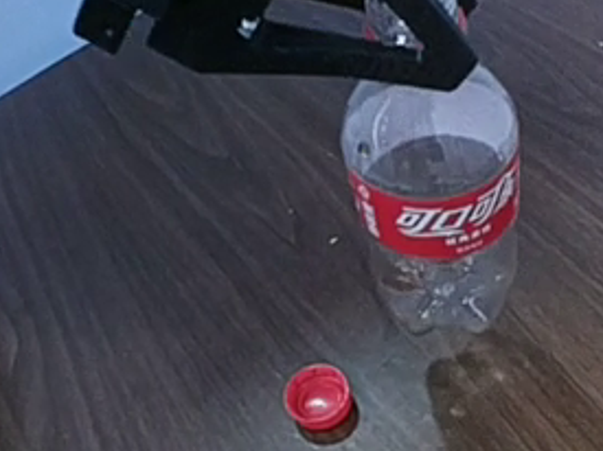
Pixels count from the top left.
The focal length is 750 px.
Input: From where the camera stands, is the shorter bottle or the red cap closer?
Output: the shorter bottle
Input: Teleop here, how wide is the red cap so I can set the jaws?
Output: 3.2 centimeters
